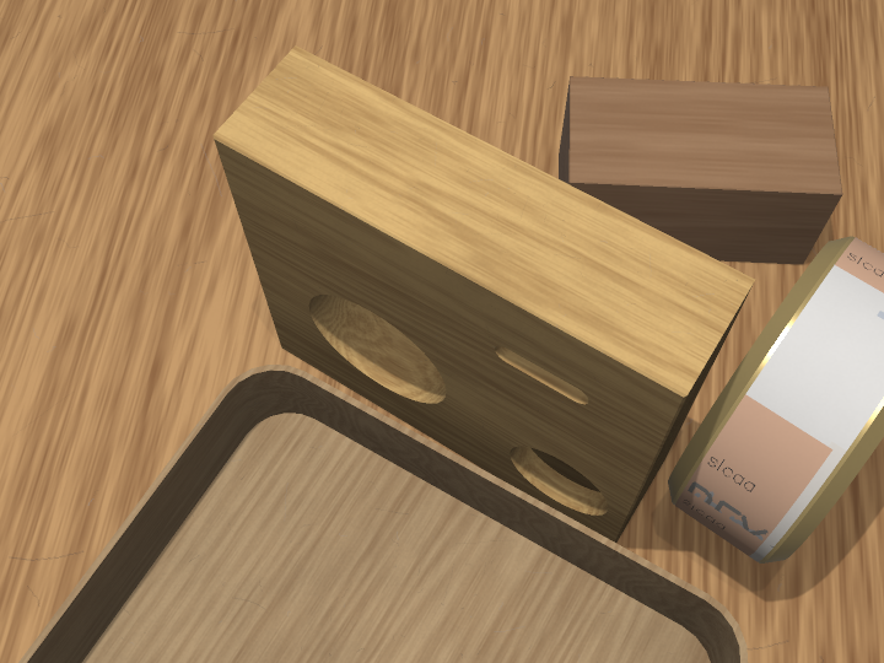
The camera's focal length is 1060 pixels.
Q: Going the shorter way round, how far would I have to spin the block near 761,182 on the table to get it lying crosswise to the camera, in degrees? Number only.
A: 4
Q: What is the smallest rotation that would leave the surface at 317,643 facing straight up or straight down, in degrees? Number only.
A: 0
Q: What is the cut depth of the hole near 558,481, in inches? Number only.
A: 0.3
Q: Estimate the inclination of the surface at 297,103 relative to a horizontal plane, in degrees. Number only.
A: 0
